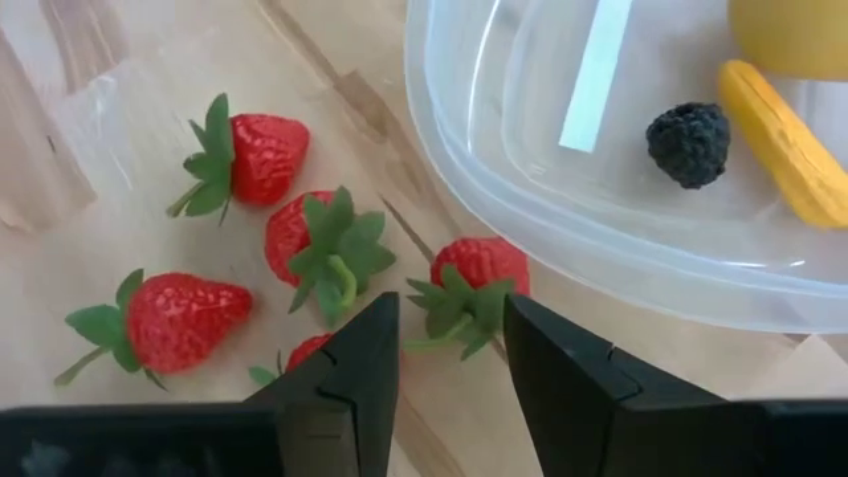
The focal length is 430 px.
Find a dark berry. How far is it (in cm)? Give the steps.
Position in the image: (689, 143)
Edge pixels: (673, 107), (710, 182)
Size in the image = sqrt((710 - 673)**2 + (182 - 107)**2) = 84 px
Physical size ~ 2.7 cm
Distance = focal length * physical size / size in the image = 430 * 2.7 / 84 = 13.8 cm
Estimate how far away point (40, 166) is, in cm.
16.9
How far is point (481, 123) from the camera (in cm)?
16.2
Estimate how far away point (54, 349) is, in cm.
15.2
